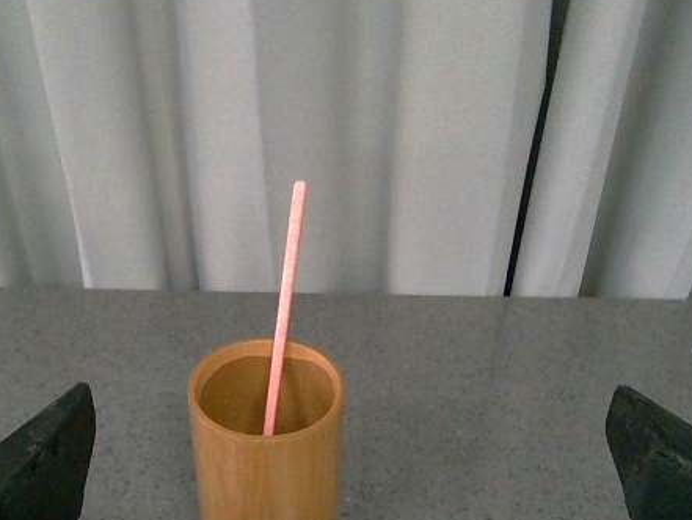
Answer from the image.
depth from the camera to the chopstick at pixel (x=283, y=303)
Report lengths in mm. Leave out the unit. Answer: 349
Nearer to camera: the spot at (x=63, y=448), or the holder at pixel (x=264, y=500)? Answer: spot at (x=63, y=448)
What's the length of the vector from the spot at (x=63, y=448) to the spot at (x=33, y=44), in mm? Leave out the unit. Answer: 521
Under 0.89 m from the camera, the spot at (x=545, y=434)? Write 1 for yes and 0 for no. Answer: 1
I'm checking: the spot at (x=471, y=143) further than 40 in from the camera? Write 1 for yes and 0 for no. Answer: 0
